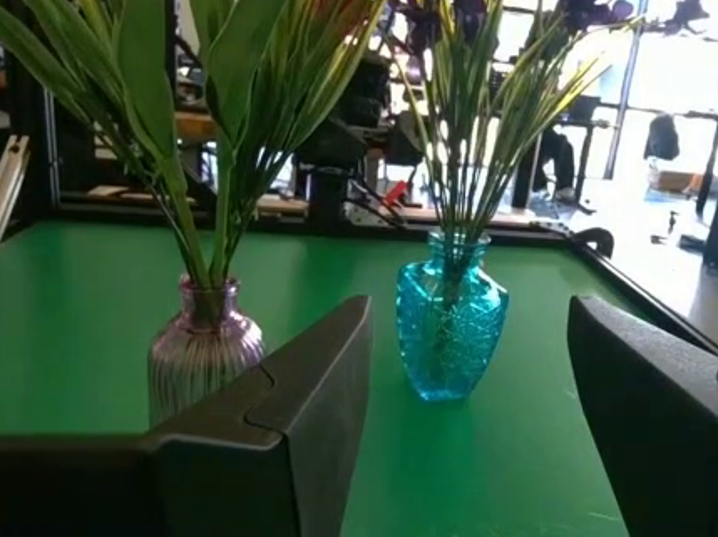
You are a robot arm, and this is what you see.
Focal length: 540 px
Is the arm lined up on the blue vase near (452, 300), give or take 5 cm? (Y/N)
N.
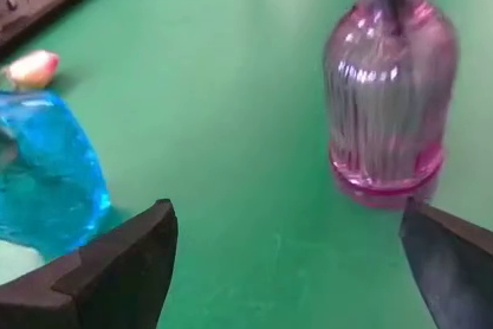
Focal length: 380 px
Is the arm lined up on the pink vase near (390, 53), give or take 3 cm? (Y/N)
N.
